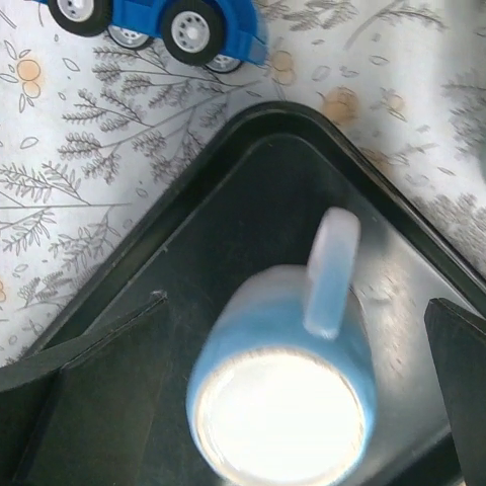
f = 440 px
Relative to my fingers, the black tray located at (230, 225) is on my left.
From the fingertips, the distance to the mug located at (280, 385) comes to 4.4 cm.
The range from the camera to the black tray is 25.0 cm.
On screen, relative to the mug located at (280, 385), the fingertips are higher.
